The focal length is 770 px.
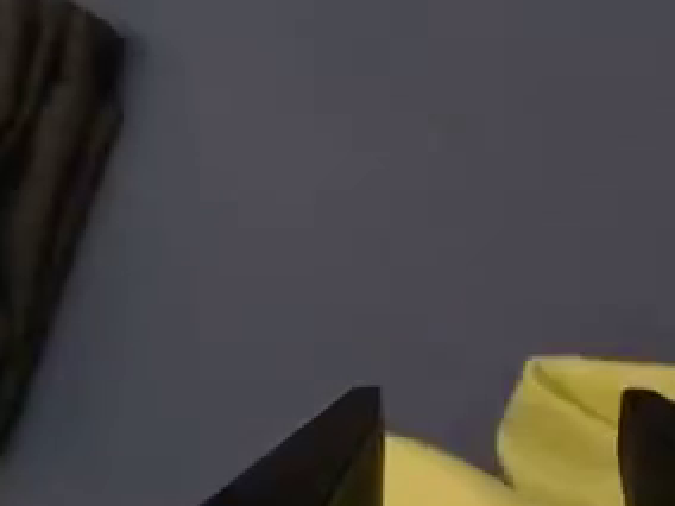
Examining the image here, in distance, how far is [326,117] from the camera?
0.30 m

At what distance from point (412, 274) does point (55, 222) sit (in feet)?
0.69

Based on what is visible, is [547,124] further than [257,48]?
No

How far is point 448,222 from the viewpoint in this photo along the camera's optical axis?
249 mm

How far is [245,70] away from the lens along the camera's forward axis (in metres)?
0.34

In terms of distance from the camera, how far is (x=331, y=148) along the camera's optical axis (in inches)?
11.53

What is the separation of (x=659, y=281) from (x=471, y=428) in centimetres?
7.0

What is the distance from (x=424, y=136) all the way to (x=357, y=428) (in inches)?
7.41

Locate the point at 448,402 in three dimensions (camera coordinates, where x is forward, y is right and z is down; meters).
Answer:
(0.233, 0.034, 0.046)

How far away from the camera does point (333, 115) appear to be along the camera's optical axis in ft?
0.97

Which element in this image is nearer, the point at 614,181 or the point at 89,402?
the point at 614,181

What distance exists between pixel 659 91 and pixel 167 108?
0.24m

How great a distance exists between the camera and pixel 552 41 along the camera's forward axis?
0.24 m

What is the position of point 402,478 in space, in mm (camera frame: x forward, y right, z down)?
(219, 19, 65)

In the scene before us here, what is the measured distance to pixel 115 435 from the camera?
0.34 metres

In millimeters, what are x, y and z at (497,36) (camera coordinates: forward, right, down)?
(252, 53, -71)

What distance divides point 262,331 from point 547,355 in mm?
120

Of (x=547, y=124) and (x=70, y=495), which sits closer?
(x=547, y=124)

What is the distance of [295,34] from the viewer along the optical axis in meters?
0.32

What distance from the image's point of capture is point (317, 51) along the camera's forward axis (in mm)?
312

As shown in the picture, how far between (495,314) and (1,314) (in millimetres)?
267
